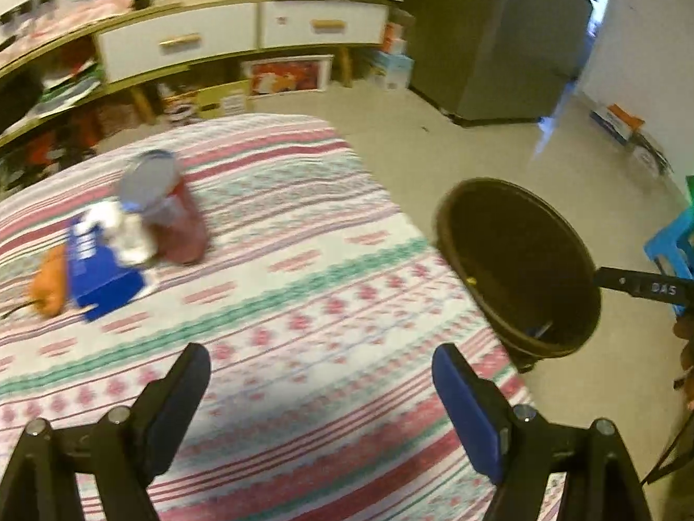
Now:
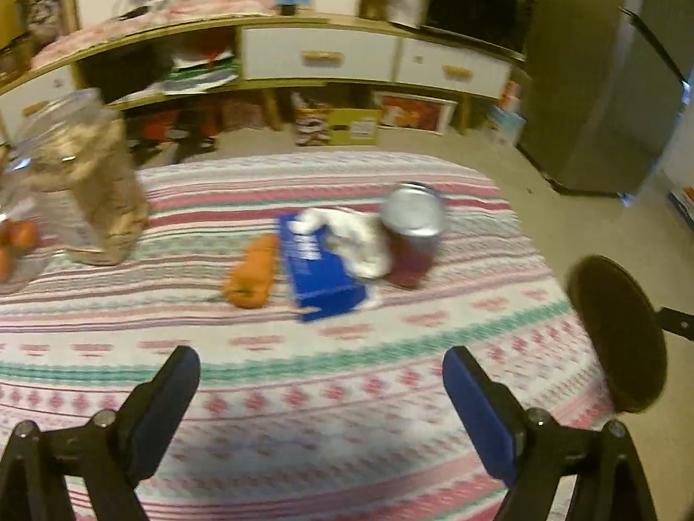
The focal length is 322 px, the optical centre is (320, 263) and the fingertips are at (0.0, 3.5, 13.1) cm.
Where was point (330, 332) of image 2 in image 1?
[111, 326]
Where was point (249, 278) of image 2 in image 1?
[42, 290]
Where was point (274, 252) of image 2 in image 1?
[64, 258]
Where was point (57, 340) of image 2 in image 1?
out of view
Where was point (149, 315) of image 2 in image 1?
out of view
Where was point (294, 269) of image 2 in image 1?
[72, 272]
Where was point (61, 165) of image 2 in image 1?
out of view
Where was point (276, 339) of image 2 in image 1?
[71, 342]
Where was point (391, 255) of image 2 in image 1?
[151, 235]
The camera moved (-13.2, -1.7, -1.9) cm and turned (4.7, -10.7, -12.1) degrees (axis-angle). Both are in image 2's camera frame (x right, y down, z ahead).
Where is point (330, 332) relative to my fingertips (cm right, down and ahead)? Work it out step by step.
Match in image 1: (111, 326)
Lens distortion: too large to triangulate
Depth ≈ 24.1 cm
Right of the camera = (x − centre x) × depth / focal length = (330 − 320) × 24.1 / 322 = 0.7 cm
Down from the camera = (y − centre y) × depth / focal length = (332 − 263) × 24.1 / 322 = 5.2 cm
From the fingertips = (right, down, depth) − fingertips = (0.7, 5.2, 24.1) − (0.0, 3.5, 13.1) = (0.7, 1.7, 11.0) cm
Between the fingers? no
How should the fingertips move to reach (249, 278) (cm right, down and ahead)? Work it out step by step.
Match in image 1: (42, 290)
Lens distortion: too large to triangulate
Depth ≈ 24.1 cm
Right of the camera = (x − centre x) × depth / focal length = (249 − 320) × 24.1 / 322 = -5.3 cm
Down from the camera = (y − centre y) × depth / focal length = (278 − 263) × 24.1 / 322 = 1.1 cm
From the fingertips = (right, down, depth) − fingertips = (-5.3, 1.1, 24.1) − (0.0, 3.5, 13.1) = (-5.3, -2.4, 11.0) cm
Between the fingers? no
